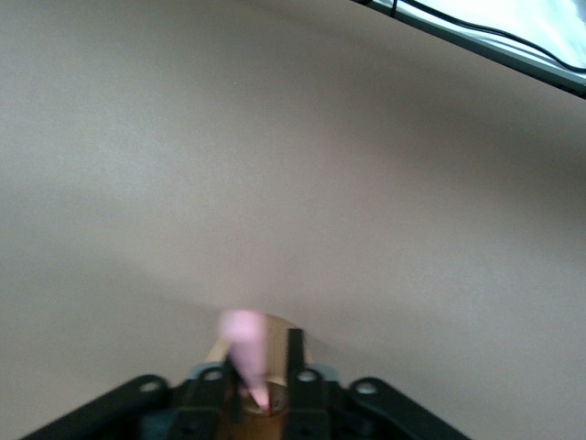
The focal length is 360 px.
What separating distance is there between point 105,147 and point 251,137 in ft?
0.383

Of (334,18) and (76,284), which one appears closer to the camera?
(76,284)

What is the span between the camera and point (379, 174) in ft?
0.968

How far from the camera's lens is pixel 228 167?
0.288 m

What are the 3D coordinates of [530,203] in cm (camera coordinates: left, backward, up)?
(-20.2, -30.2, 1.5)

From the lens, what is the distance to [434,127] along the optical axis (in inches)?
11.79

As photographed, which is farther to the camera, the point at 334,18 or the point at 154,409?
the point at 334,18

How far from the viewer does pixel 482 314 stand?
0.296m

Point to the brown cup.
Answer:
(277, 332)

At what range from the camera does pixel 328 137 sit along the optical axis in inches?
11.56

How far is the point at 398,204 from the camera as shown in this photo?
29.5 cm

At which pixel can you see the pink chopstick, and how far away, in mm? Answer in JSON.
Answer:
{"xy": [246, 346], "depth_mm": 148}

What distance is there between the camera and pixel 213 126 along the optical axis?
28.8 cm

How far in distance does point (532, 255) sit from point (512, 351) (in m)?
0.083

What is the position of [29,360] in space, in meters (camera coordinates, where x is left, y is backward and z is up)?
(0.206, -0.272, -0.108)

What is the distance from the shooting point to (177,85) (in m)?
0.288

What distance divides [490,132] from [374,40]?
0.127 metres

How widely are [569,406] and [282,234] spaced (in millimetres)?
282

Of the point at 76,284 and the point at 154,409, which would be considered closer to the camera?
the point at 154,409
